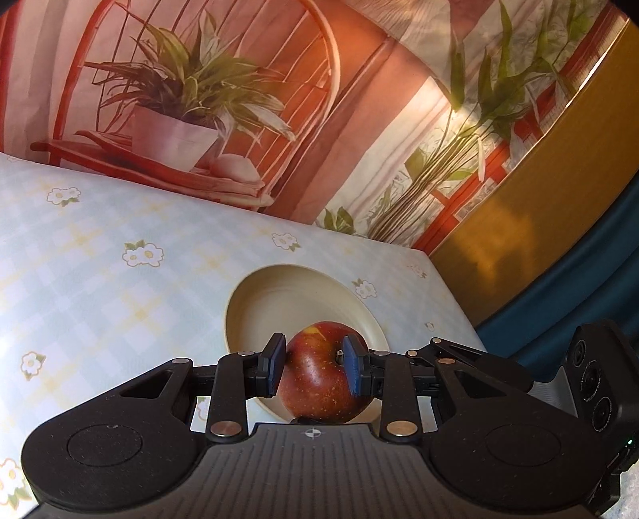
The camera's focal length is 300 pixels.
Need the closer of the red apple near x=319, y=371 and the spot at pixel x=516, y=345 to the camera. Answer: red apple near x=319, y=371
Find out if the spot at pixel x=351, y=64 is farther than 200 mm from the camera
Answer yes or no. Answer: Yes
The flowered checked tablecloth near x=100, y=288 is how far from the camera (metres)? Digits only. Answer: 0.223
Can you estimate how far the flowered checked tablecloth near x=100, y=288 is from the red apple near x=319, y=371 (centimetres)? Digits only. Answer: 21.7
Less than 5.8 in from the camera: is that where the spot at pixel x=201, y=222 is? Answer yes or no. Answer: No
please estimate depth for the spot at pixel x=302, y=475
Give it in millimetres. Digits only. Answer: 47
